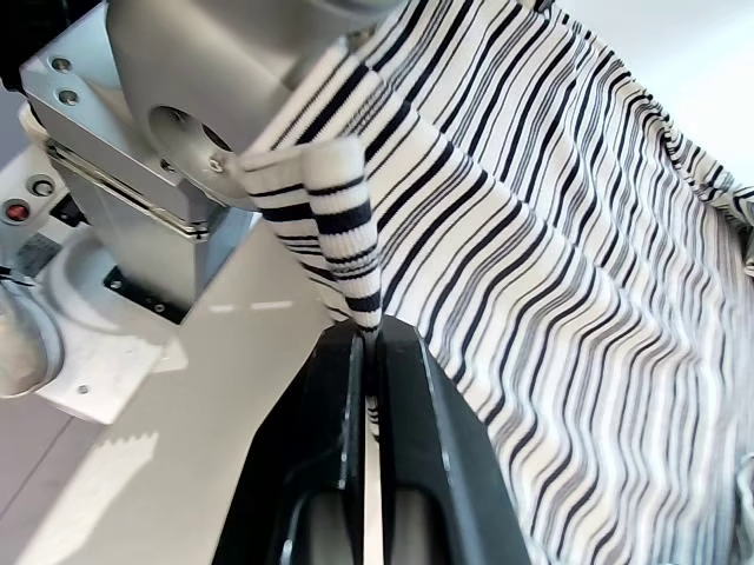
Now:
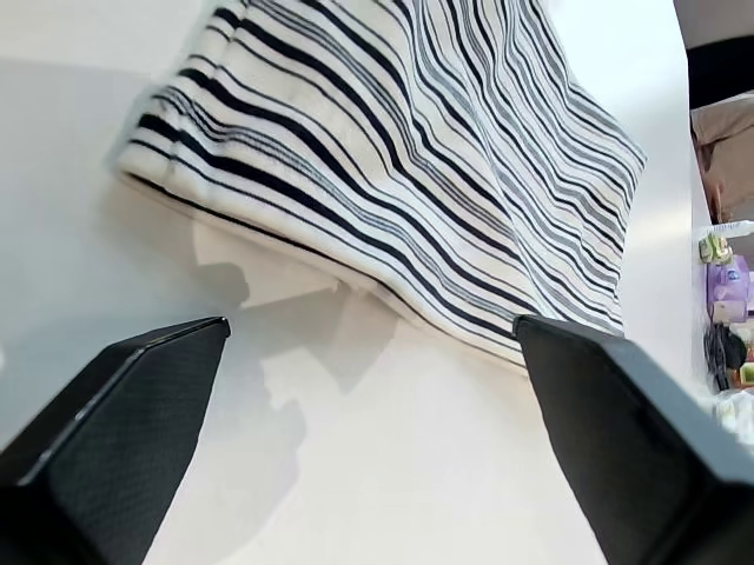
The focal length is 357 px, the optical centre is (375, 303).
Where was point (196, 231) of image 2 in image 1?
moved
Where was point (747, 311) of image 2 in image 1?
out of view
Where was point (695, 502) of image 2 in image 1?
on the gripper
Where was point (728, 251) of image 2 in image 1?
out of view
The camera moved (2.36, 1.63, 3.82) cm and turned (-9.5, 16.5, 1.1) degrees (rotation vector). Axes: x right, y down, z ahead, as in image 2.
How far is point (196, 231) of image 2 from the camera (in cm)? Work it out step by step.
Same point in image 1: it moved, so can't triangulate
Depth by eye ≈ 10.0 cm
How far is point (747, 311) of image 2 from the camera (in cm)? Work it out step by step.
Same point in image 1: out of view, so can't triangulate
Depth by eye ≈ 70.2 cm
